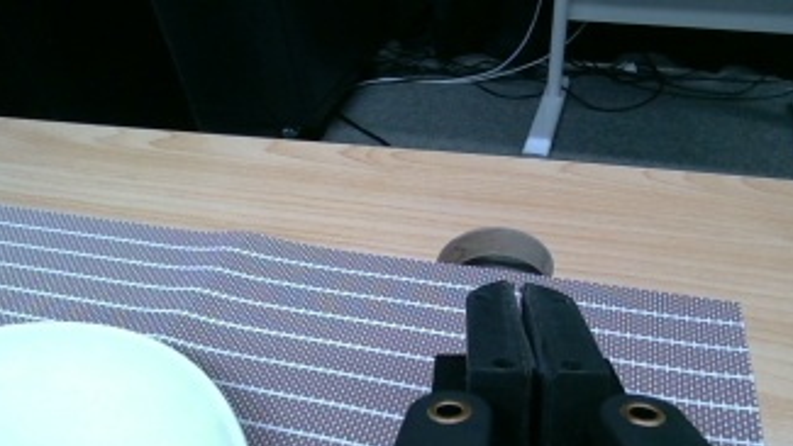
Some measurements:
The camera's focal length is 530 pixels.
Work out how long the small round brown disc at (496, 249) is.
Approx. 4.5 cm
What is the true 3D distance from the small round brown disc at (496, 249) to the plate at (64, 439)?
Approx. 17.3 cm
